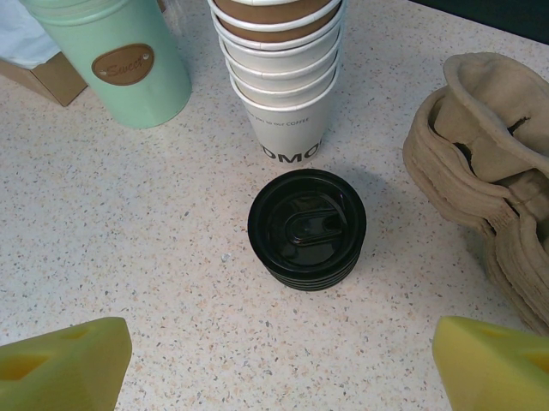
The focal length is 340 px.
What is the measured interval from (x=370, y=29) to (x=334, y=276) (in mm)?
346

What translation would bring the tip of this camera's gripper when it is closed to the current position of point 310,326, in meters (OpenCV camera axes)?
(0.028, 0.067, 0.196)

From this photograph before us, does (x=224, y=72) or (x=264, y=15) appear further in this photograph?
(x=224, y=72)

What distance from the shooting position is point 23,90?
43.6 centimetres

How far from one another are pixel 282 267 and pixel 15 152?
36.0 centimetres

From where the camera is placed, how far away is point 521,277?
0.716 ft

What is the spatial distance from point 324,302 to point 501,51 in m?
0.369

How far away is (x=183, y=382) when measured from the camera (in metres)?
0.278

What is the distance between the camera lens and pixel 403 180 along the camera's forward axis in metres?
0.339

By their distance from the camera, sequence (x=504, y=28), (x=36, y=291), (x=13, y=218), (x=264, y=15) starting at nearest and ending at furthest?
(x=264, y=15) < (x=36, y=291) < (x=13, y=218) < (x=504, y=28)

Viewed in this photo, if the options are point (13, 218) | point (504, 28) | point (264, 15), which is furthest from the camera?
point (504, 28)

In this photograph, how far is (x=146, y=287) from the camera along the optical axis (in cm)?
31.4

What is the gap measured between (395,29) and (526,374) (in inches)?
18.21

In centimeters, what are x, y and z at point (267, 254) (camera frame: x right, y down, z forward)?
(-0.7, 3.6, 26.1)

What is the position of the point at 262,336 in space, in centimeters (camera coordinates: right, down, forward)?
(-1.1, 10.9, 28.8)

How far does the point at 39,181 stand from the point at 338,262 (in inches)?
13.54

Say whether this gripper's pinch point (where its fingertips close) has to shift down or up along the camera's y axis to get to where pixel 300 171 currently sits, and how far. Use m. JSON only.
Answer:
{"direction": "up", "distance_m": 0.065}

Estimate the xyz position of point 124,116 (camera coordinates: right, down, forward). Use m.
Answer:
(-0.170, -0.104, 0.377)

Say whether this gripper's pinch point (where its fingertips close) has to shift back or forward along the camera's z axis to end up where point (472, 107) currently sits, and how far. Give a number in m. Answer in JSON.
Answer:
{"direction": "forward", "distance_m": 0.109}

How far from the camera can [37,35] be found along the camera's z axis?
40.9cm

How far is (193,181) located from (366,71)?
0.243m

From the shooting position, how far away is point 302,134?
29.3 centimetres

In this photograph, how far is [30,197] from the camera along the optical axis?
36.6 cm

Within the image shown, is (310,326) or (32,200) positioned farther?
(32,200)

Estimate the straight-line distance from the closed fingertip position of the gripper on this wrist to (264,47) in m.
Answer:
0.172

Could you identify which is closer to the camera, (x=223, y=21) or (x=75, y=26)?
(x=223, y=21)

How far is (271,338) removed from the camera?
287mm
